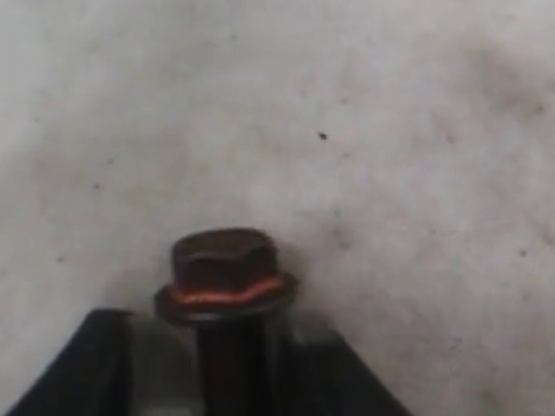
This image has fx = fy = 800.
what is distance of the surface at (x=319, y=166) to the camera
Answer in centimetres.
That's 12.4 cm.

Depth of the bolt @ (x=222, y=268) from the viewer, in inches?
Roughly 4.3 in.

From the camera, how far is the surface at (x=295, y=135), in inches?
4.8 in from the camera.

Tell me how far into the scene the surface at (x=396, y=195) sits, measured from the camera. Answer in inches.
That's 5.0 in.

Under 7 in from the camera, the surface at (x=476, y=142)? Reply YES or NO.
YES

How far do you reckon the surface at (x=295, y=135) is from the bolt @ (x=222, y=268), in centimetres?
Straight line: 2.6 cm.

